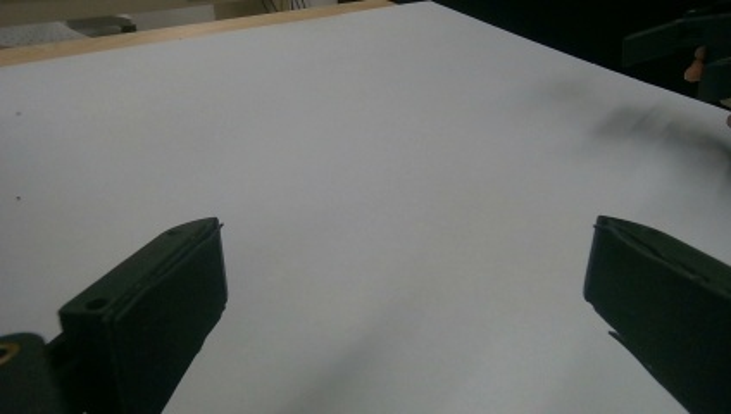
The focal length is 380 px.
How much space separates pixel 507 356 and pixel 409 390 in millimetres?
48

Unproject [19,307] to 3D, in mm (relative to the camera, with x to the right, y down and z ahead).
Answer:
(-146, 42, 157)

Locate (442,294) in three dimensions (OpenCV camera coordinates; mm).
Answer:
(38, 43, 185)

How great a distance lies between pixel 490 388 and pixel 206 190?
0.596 feet

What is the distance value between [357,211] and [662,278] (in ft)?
0.539

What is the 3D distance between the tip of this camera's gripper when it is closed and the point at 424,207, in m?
0.120

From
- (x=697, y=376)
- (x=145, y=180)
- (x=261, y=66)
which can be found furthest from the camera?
(x=261, y=66)

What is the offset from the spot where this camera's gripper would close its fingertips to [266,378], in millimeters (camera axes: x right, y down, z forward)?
(-49, 60, 33)

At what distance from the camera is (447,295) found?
0.185 meters

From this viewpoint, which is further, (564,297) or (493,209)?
(493,209)

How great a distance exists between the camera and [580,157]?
295 mm

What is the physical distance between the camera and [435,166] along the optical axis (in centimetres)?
26.5

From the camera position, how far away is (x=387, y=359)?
0.518 ft

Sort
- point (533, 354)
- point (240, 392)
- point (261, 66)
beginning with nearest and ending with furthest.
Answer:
point (240, 392)
point (533, 354)
point (261, 66)

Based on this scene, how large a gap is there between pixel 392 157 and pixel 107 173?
179 millimetres

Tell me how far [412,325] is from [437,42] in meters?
0.389

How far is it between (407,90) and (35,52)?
0.365m

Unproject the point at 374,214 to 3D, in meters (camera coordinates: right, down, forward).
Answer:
(0.005, 0.004, 0.222)

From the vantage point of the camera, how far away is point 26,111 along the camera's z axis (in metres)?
0.259

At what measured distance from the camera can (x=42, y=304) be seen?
15.9 cm

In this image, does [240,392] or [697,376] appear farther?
[240,392]

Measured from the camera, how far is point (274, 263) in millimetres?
188

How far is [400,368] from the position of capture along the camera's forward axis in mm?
156

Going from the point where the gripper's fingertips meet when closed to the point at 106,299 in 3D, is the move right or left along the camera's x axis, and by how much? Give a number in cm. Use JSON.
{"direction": "left", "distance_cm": 5.0}

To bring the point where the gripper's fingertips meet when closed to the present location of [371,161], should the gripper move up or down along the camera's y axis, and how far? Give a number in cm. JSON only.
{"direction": "up", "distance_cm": 3.9}

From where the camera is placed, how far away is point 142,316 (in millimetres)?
61

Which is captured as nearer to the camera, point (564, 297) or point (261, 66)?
point (564, 297)
